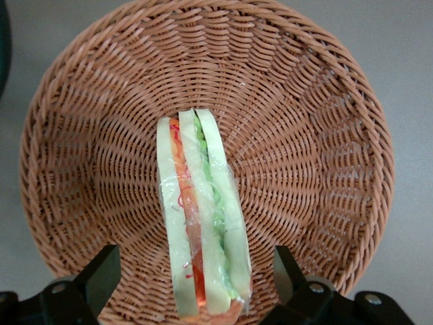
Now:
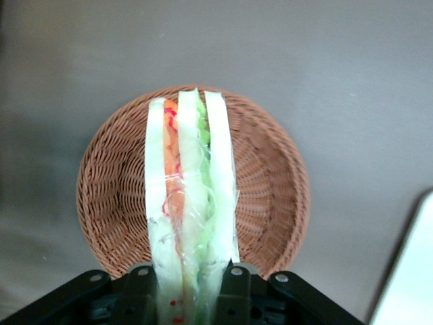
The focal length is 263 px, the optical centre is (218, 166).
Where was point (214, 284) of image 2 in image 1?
moved
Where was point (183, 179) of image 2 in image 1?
moved
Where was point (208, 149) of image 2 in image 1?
moved
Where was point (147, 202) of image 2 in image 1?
moved
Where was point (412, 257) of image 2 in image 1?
out of view
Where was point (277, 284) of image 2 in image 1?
on the gripper
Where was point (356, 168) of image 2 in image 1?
out of view
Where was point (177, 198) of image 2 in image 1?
moved
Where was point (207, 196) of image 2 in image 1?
moved
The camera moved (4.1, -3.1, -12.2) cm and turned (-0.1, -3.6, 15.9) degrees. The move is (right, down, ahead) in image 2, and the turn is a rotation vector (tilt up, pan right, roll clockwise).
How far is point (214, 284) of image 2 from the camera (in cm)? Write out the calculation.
Match in image 1: it moved, so can't triangulate
Estimated depth ≈ 11.2 cm
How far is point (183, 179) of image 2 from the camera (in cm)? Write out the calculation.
Match in image 1: it moved, so can't triangulate
Estimated depth ≈ 12.1 cm
